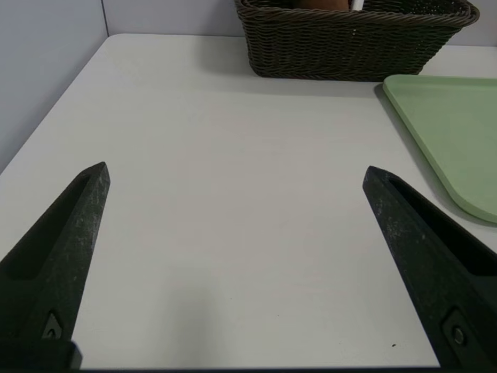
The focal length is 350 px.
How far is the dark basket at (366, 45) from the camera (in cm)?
42.1
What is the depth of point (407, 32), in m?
0.411
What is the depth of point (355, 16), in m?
0.394
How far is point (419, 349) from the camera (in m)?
0.213
